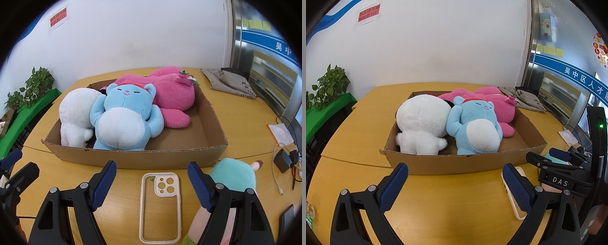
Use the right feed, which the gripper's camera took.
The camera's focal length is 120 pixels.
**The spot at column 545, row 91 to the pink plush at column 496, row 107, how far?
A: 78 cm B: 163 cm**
A

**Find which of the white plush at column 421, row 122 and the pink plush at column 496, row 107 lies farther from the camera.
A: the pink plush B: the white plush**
A

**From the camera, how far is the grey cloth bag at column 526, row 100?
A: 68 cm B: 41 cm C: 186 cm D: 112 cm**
A

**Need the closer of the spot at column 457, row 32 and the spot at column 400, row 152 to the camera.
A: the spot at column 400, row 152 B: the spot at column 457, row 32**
A

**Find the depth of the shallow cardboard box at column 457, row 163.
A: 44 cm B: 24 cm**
B

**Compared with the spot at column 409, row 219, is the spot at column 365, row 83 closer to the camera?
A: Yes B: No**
B

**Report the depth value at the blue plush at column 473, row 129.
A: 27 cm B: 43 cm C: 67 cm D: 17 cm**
A

